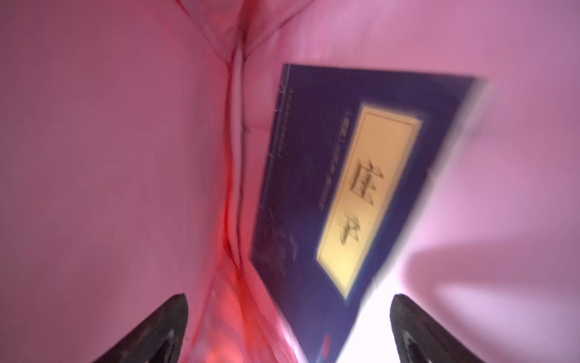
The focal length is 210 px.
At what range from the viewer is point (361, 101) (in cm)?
9.7

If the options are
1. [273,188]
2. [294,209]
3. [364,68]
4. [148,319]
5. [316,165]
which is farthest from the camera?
[273,188]

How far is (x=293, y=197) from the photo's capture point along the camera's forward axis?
0.473 ft

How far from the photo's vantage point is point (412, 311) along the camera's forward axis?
0.07 metres

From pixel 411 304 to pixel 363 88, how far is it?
8.6 centimetres

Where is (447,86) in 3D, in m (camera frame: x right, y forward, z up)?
(0.054, 0.072, 0.030)

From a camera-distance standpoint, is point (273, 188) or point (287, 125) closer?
point (287, 125)

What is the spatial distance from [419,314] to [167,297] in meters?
0.18

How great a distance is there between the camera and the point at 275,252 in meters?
0.17

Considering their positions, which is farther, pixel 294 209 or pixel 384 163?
pixel 294 209

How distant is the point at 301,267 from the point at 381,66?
0.388 ft

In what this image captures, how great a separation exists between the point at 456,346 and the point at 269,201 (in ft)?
0.44

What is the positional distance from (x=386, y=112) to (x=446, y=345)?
0.253 ft

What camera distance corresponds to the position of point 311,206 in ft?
0.42

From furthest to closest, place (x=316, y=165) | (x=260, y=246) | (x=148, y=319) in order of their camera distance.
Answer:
(x=260, y=246), (x=316, y=165), (x=148, y=319)

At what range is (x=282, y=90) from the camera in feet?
0.49

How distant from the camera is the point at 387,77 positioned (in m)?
0.09

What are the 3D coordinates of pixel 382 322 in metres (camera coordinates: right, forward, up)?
(0.043, 0.096, -0.062)

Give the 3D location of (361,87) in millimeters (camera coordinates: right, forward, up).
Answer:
(33, 97, 40)

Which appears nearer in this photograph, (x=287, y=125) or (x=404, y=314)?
(x=404, y=314)

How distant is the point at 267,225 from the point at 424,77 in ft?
0.47

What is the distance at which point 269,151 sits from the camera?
0.17 meters

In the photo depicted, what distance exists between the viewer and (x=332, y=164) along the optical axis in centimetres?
11.3
